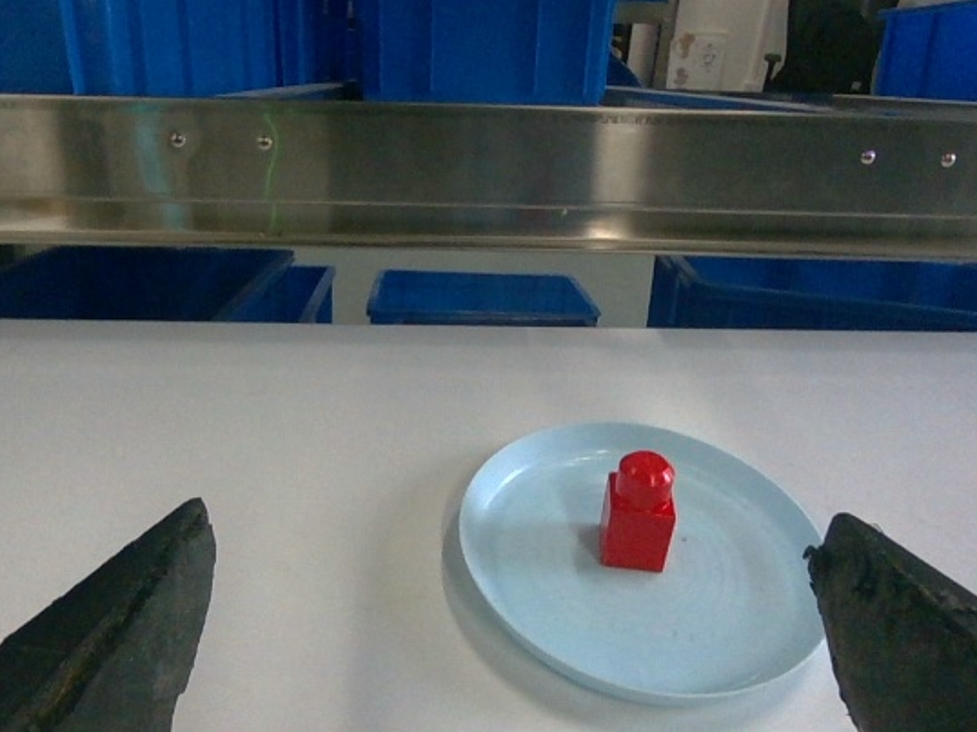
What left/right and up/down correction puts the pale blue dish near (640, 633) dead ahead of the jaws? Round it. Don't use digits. Right by three inches / down by eight inches.
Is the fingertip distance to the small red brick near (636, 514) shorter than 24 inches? Yes.
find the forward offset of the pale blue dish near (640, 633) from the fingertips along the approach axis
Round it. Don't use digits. Six inches.
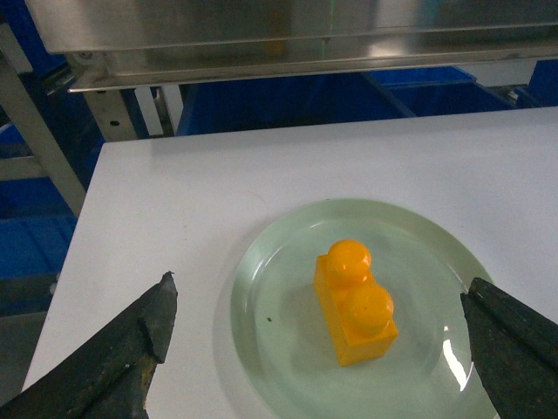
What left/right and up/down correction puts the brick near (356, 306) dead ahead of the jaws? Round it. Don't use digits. Right by one inch / down by three inches.
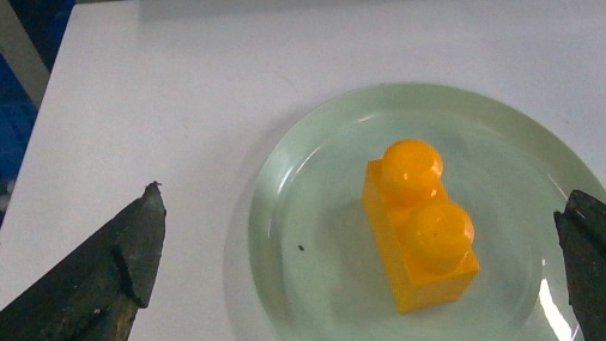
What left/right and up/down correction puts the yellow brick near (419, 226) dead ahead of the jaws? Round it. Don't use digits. Right by one inch / down by three inches.
